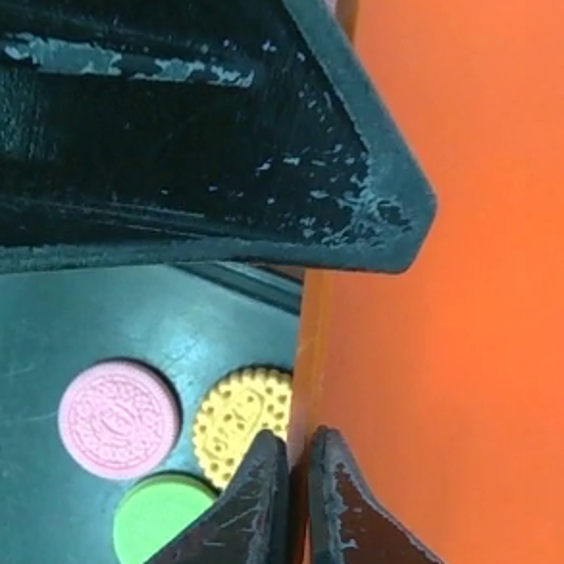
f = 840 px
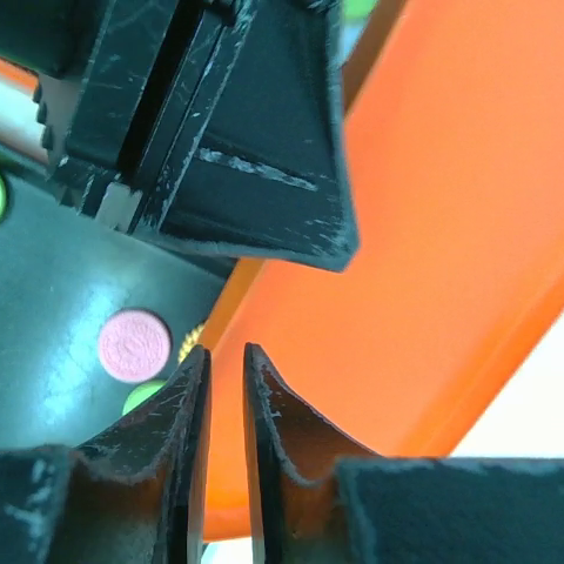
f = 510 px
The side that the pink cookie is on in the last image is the left.
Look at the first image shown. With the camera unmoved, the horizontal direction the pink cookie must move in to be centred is right.
